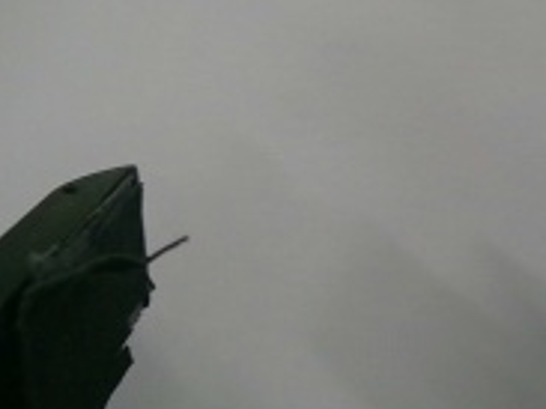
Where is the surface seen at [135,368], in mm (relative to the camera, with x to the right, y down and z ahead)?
(-28, 34, 142)

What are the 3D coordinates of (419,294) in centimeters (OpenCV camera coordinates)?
(3.1, 1.9, 13.4)

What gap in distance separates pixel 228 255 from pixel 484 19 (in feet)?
0.286

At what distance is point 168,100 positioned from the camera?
16.9 centimetres

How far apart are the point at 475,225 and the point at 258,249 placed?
4.8cm

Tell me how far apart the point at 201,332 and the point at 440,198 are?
0.059m

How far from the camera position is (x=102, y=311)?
0.085 metres

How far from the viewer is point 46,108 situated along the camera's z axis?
176 millimetres

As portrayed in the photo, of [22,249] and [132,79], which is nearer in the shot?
[22,249]

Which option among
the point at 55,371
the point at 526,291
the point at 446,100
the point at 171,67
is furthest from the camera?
the point at 171,67

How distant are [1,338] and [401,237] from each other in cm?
9.2

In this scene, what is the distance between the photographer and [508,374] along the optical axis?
12.4 cm

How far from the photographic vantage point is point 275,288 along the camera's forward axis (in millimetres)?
142

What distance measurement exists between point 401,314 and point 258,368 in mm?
31

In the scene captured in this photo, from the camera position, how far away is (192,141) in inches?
6.38

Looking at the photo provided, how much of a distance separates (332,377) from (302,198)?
0.040m

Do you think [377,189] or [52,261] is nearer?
[52,261]

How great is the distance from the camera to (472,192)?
14.1 cm

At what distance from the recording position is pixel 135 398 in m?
0.139

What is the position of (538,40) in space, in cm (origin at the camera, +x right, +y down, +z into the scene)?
(6.6, -4.1, 15.3)

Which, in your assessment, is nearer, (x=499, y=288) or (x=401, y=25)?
(x=499, y=288)

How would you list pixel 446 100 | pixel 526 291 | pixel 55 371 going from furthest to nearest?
pixel 446 100 → pixel 526 291 → pixel 55 371

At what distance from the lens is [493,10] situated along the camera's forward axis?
15.9cm
